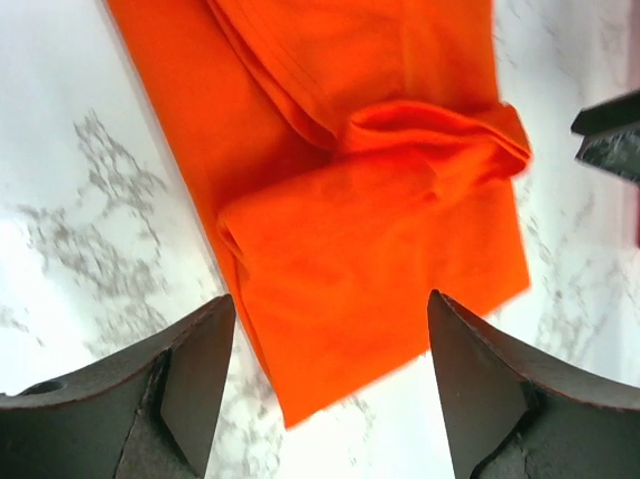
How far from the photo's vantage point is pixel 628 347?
1.629ft

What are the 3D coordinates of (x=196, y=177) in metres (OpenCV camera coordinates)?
(-0.062, -0.031, 0.225)

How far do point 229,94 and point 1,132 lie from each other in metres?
0.10

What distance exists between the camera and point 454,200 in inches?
11.17

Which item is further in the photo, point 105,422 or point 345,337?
point 345,337

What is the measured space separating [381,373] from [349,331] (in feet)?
0.12

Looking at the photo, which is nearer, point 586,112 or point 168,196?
point 168,196

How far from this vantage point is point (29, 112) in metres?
0.20

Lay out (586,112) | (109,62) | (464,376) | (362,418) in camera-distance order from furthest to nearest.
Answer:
(362,418), (586,112), (109,62), (464,376)

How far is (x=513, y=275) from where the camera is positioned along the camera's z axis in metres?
0.32

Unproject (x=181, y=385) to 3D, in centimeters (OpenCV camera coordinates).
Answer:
(-3.1, 3.3, 9.9)

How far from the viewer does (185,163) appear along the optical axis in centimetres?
22.3

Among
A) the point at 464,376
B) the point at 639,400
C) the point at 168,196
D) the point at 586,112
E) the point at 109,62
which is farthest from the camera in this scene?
the point at 586,112

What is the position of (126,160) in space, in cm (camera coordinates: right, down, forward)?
(-9.4, -3.8, 21.6)

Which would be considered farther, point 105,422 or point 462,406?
point 462,406

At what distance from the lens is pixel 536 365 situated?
0.277ft

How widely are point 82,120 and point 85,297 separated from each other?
0.281ft

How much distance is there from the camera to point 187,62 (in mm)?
209

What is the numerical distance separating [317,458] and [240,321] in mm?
130

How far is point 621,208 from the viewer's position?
1.391ft

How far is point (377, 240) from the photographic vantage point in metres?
0.26

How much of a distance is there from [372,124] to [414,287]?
111 mm

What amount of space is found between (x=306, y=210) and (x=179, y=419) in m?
0.13
